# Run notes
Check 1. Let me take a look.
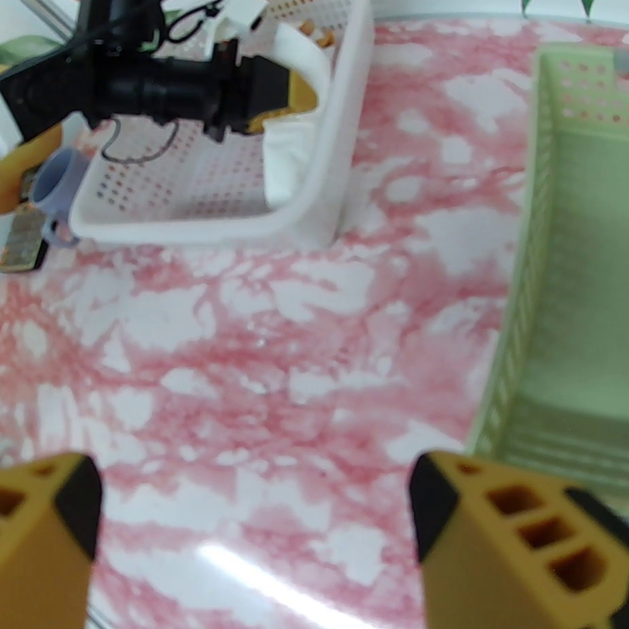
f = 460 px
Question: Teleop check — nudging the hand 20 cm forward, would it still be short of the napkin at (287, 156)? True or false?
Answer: True.

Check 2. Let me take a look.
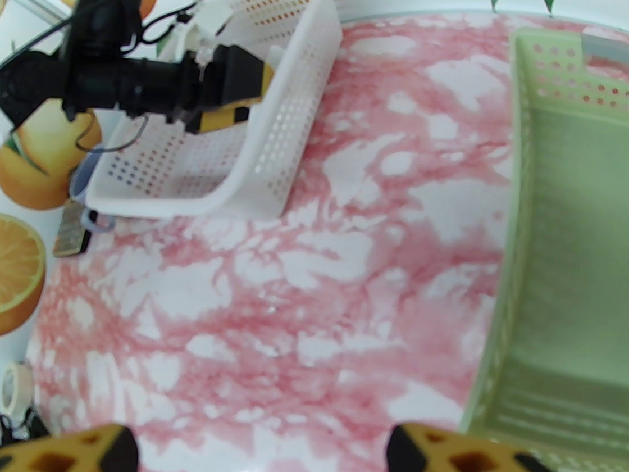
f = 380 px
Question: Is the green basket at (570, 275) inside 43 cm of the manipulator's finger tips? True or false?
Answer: True.

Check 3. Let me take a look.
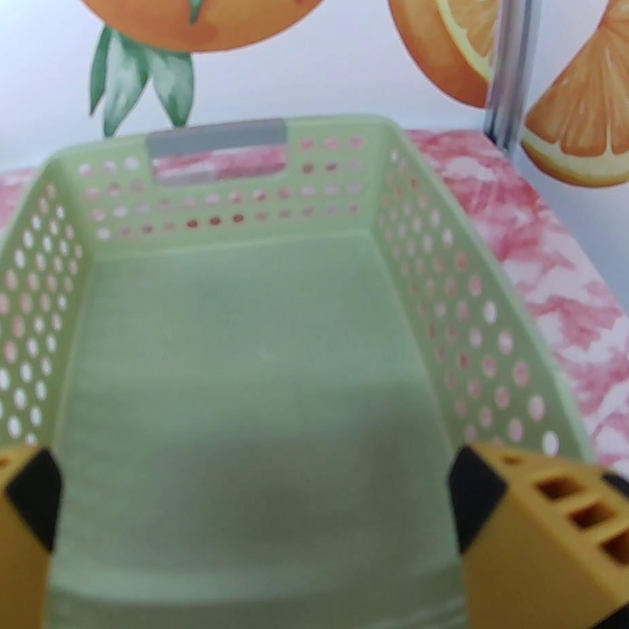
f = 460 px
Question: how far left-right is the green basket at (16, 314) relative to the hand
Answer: Left 11.2 cm.

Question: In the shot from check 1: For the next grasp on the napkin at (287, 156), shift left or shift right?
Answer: Right.

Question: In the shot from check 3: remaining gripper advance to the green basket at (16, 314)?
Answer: About 9.8 cm.

